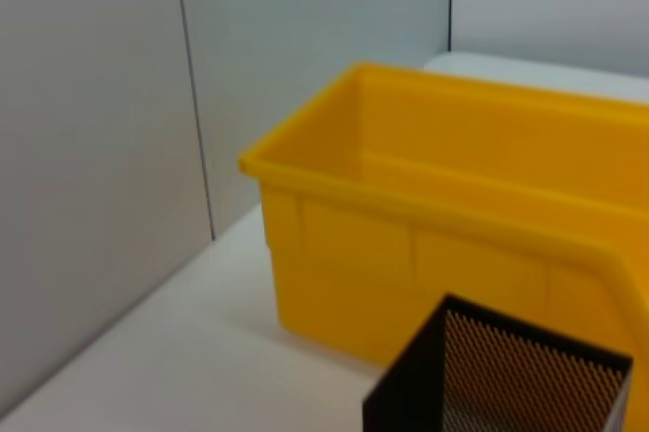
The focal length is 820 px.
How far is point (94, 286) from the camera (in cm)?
48.6
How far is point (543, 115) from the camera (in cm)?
46.0
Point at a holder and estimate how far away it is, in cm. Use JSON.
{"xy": [508, 390], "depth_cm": 33.2}
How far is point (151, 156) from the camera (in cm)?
50.4
